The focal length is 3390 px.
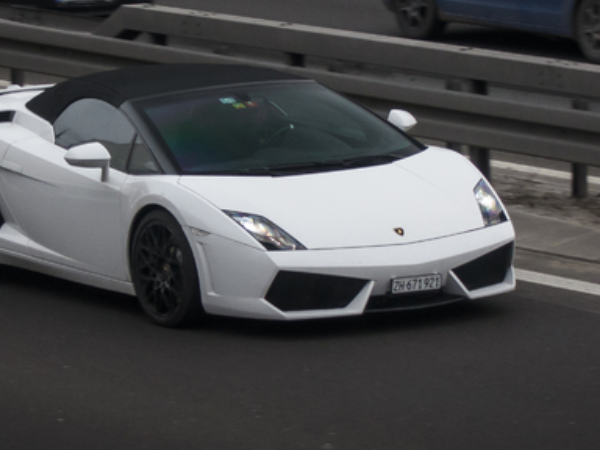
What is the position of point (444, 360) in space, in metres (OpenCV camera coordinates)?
(0.62, 0.58, 14.57)

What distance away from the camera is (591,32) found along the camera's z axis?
1161 inches

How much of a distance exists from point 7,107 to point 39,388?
4.56 metres

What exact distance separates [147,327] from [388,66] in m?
5.62

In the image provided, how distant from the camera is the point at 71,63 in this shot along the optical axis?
995 inches

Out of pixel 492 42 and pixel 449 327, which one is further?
pixel 492 42

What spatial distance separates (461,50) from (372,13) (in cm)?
1611

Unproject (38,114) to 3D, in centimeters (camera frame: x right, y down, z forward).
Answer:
(-138, -58, 1790)

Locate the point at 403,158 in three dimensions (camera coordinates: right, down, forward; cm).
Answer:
(51, -33, 1680)

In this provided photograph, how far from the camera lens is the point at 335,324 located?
625 inches

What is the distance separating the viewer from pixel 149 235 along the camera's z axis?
51.9 ft

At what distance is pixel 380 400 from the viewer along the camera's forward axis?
44.3 ft

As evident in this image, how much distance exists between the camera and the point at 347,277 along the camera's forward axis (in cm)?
1503

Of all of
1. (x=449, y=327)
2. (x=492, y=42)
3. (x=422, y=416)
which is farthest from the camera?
(x=492, y=42)

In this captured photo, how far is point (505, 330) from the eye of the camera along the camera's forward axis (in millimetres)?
15517

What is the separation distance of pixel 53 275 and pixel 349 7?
67.3 ft

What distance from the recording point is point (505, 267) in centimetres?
1599

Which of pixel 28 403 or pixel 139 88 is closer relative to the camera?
pixel 28 403

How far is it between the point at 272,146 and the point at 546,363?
2531mm

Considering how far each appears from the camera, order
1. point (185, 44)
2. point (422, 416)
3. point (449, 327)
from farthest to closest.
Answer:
1. point (185, 44)
2. point (449, 327)
3. point (422, 416)

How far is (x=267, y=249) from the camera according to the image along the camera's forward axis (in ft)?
49.2

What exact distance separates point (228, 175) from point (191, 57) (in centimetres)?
766

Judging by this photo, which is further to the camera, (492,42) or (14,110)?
(492,42)
